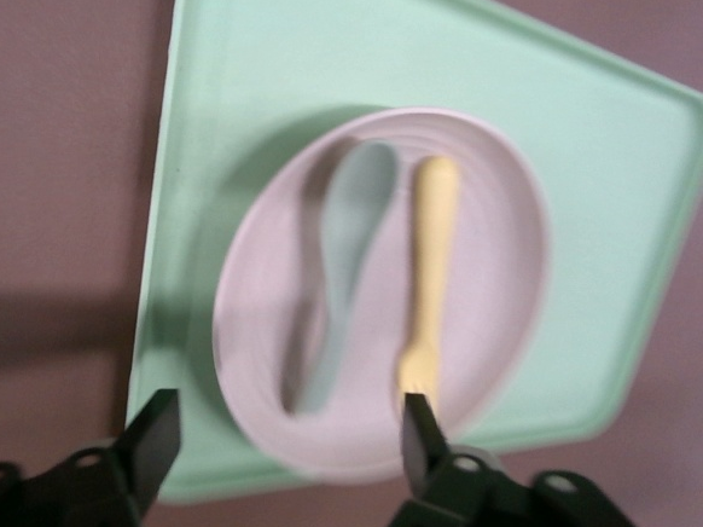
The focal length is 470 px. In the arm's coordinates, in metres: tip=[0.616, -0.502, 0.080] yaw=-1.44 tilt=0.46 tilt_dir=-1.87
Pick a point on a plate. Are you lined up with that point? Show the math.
Plate: pixel (269, 303)
Spot straight below the gripper: (245, 354)
Gap right in the image ≈ 0.015 m
Gap up in the image ≈ 0.021 m
Image right, in the arm's axes = (cos(yaw), sin(yaw)) = (cos(-1.44), sin(-1.44)) = (0.130, -0.991)
Image up, in the arm's axes = (-sin(yaw), cos(yaw)) = (0.991, 0.130)
Move = gap right · image right + gap up · image up = 0.015 · (0.130, -0.991) + 0.021 · (0.991, 0.130) = (0.023, -0.012) m
New position = tip + move = (0.616, -0.502) + (0.023, -0.012) = (0.639, -0.514) m
Distance to move = √(0.023² + (-0.012)²) = 0.026 m
Lined up (within 0.02 m)? 0.026 ≥ 0.02, so no
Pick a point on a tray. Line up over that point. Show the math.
Tray: pixel (294, 45)
Spot straight below the gripper: (245, 354)
Gap right in the image ≈ 0.035 m
Gap up in the image ≈ 0.136 m
Image right, in the arm's axes = (cos(yaw), sin(yaw)) = (cos(-1.44), sin(-1.44)) = (0.130, -0.991)
Image up, in the arm's axes = (-sin(yaw), cos(yaw)) = (0.991, 0.130)
Move = gap right · image right + gap up · image up = 0.035 · (0.130, -0.991) + 0.136 · (0.991, 0.130) = (0.139, -0.017) m
New position = tip + move = (0.616, -0.502) + (0.139, -0.017) = (0.755, -0.519) m
Distance to move = √(0.139² + (-0.017)²) = 0.140 m
Lined up before the move (within 0.02 m)? 0.140 ≥ 0.02, so no
